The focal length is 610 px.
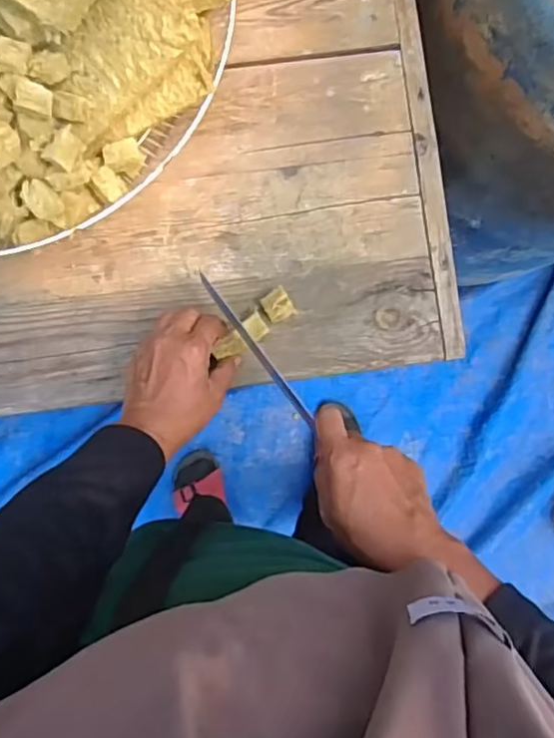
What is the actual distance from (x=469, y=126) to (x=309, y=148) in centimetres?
18.0

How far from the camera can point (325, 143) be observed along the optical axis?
547 millimetres

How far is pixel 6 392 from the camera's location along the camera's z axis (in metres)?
0.525

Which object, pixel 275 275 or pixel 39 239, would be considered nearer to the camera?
pixel 39 239

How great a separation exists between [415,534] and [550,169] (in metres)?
0.406

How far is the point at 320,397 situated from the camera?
1.292 metres

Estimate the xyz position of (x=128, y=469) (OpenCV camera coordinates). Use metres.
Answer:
(-0.097, 0.065, 0.402)

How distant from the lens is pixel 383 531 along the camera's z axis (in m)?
0.405

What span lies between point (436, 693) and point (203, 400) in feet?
0.898

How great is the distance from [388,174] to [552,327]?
3.090ft

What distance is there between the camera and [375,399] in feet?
4.205

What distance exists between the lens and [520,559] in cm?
131.3

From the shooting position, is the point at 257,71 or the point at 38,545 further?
the point at 257,71

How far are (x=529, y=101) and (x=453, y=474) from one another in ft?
2.929

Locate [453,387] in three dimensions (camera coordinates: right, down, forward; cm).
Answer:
(37.7, 3.8, 132.3)

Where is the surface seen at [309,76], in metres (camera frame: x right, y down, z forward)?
(0.030, -0.267, 0.544)

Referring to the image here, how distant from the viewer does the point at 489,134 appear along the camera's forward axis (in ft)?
1.967

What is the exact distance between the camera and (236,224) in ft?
1.775

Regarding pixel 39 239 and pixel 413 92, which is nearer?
pixel 39 239

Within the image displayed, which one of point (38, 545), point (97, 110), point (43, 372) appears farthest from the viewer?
point (43, 372)

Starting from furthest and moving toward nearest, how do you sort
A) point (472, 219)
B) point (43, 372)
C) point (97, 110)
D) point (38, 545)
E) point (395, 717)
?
point (472, 219)
point (43, 372)
point (97, 110)
point (38, 545)
point (395, 717)

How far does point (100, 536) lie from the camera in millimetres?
371

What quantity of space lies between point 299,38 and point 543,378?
3.355ft
